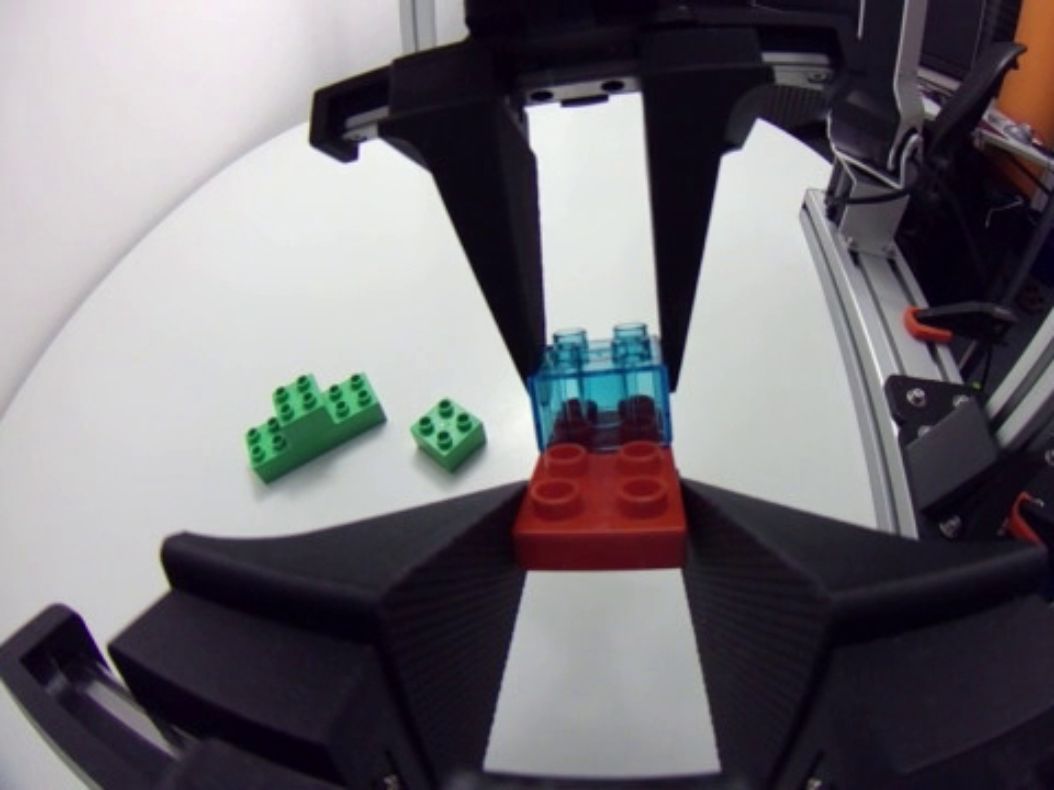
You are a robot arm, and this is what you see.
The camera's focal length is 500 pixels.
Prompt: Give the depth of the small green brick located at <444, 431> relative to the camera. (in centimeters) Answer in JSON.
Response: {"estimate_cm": 27}

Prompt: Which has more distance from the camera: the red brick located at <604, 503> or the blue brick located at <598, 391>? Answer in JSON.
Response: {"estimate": "blue brick"}

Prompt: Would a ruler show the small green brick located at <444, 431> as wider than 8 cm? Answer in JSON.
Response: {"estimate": false}

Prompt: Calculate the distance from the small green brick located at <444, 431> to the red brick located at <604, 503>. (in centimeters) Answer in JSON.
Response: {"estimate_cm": 20}

